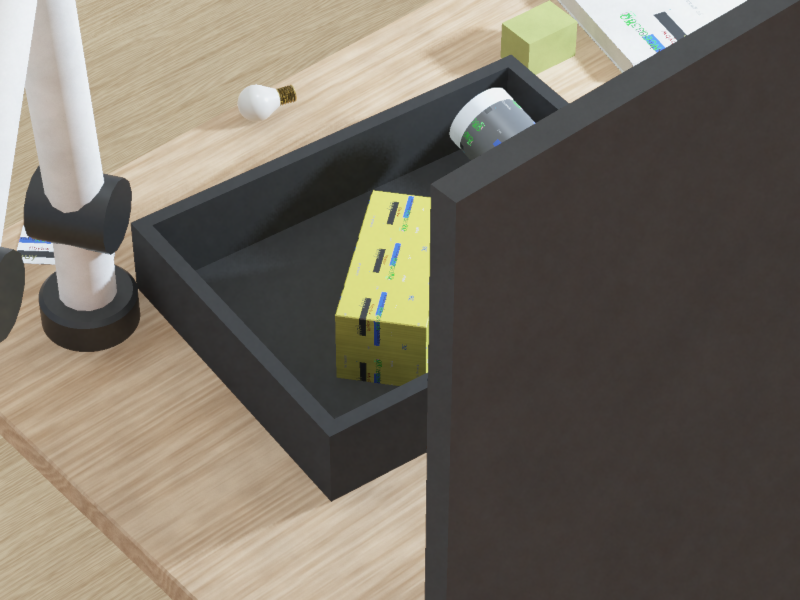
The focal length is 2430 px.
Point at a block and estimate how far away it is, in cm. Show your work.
Pixel: (540, 37)
Edge pixels: (501, 57), (576, 21)
Apparent size = sqrt((576 - 501)^2 + (57 - 21)^2) = 83 px
Real size: about 7.9 cm
Depth = focal length * real size / apparent size = 2430 * 7.9 / 83 = 231.3 cm
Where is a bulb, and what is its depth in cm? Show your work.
Pixel: (263, 101)
Edge pixels: (238, 103), (288, 103)
Apparent size = 288 - 238 = 50 px
Real size: about 4.8 cm
Depth = focal length * real size / apparent size = 2430 * 4.8 / 50 = 233.3 cm
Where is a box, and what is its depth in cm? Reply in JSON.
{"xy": [387, 294], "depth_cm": 197.8}
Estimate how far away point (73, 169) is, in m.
1.91
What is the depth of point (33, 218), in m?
1.95
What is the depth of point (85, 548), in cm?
267.0
